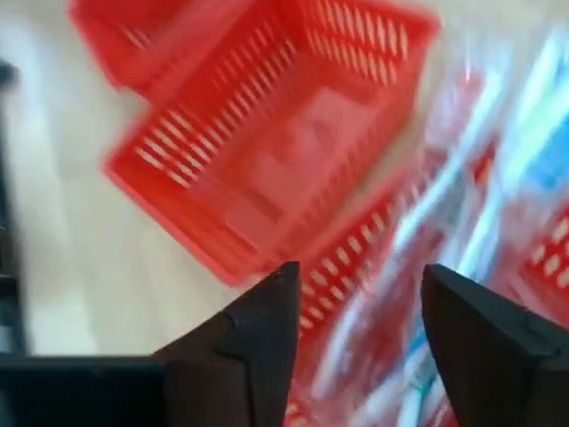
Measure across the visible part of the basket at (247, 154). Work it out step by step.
Actual span: about 11.3 cm
Edges: (217, 48), (359, 178)
Apparent span = sqrt((359 - 217)^2 + (178 - 48)^2) = 193 px
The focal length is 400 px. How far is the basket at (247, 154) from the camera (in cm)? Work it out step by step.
Distance = focal length * actual span / apparent span = 400 * 11.3 / 193 = 23.4 cm
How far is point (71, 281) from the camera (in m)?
0.258
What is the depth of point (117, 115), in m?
0.302
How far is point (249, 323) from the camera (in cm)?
6.9
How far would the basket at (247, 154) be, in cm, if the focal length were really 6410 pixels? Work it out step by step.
Distance = focal length * actual span / apparent span = 6410 * 11.3 / 193 = 375.3 cm
